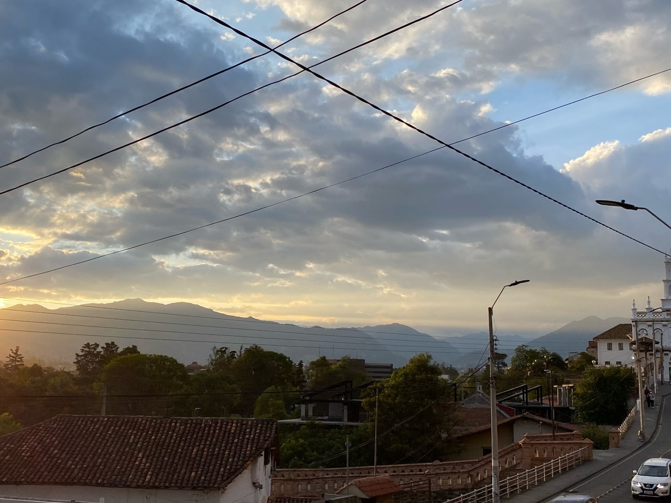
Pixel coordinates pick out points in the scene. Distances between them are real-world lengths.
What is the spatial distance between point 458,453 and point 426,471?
14714mm

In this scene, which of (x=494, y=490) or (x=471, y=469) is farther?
(x=471, y=469)

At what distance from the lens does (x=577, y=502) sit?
2437 centimetres

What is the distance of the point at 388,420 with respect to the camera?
60.5 m

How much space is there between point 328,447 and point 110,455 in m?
36.9

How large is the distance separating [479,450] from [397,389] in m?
9.02

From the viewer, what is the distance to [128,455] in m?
30.4

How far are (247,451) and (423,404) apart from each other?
105 ft

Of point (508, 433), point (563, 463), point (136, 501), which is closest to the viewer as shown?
point (136, 501)

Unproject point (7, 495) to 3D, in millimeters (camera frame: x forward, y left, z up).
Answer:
(28529, 13690, -10204)

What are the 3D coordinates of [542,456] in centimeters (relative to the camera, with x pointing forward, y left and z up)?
(4604, -1342, -1331)

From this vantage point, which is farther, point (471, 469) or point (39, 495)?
point (471, 469)

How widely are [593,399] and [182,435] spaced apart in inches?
2090

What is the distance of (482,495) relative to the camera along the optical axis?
3605 centimetres

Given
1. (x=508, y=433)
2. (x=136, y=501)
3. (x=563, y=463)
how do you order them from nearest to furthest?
(x=136, y=501) < (x=563, y=463) < (x=508, y=433)

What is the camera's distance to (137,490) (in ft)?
93.5

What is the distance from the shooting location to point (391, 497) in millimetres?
25707

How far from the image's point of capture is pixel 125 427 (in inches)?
1296

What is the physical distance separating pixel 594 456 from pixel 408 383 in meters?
17.2

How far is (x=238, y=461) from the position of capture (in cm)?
2934

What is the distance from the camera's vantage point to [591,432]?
185 ft

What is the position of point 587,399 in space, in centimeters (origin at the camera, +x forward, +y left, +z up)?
(7302, -2583, -1523)

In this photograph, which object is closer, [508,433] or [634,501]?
[634,501]
